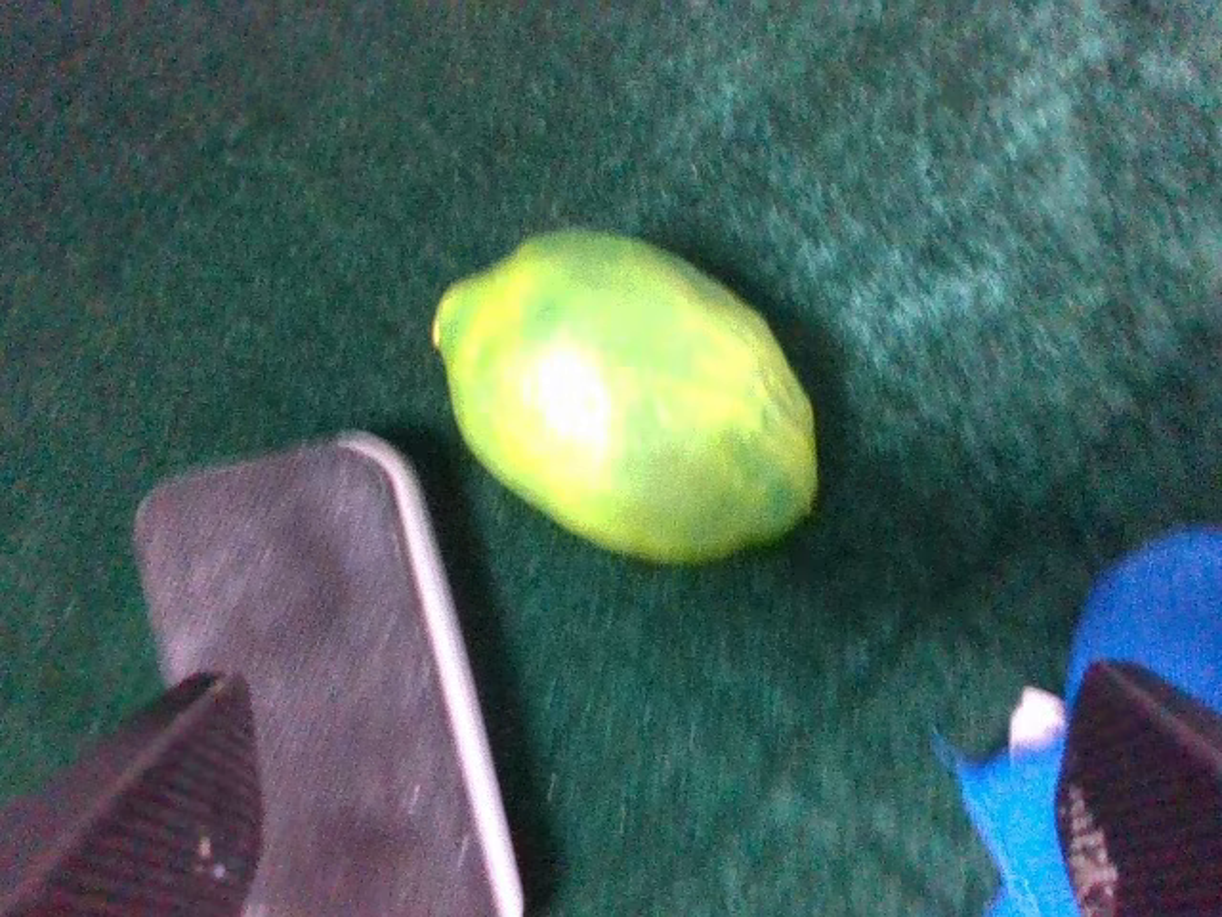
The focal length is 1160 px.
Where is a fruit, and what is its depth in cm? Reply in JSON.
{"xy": [625, 392], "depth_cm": 22.5}
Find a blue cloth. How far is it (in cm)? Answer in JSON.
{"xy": [1152, 612], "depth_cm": 26.7}
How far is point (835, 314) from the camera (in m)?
0.287
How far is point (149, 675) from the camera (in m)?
0.277
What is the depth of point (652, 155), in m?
0.289
